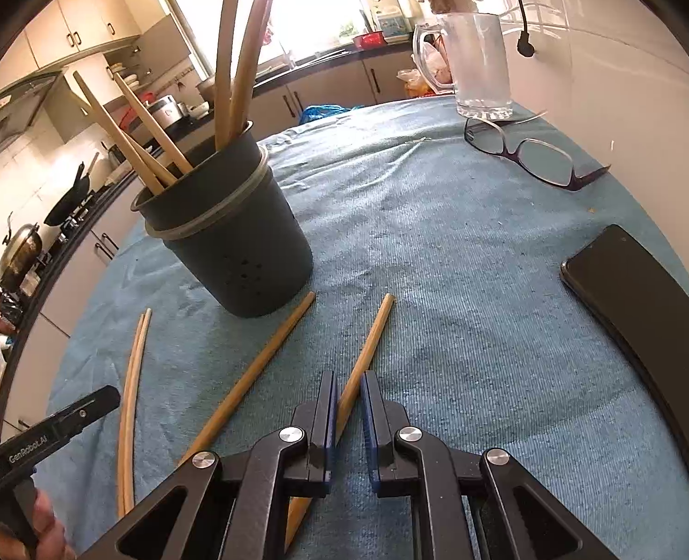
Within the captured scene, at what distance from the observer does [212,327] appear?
0.596ft

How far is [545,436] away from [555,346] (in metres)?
0.043

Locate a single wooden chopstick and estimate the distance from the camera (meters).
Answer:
[370,342], 0.134 meters

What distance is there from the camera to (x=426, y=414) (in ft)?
0.349

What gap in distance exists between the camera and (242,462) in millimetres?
64

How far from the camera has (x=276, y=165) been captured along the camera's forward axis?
341 millimetres

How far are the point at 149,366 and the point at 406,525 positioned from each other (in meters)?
0.209

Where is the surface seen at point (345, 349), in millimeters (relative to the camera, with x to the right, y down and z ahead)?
(1, 35, 140)

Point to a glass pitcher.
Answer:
(476, 65)

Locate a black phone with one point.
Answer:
(646,329)

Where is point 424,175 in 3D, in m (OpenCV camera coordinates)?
(0.067, -0.090, 0.224)

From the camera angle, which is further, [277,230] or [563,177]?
[563,177]

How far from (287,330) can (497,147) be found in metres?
0.249

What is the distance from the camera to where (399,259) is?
0.170m

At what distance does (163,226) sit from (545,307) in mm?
196

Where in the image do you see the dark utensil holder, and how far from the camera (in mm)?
[240, 250], 139 mm

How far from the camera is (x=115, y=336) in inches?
8.80

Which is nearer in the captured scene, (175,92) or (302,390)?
(302,390)

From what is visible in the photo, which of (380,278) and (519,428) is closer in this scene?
(519,428)

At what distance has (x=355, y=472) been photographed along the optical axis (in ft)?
0.323

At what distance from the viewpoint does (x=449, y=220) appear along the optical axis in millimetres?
180

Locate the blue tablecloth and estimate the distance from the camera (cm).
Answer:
[466,287], 14.2 cm
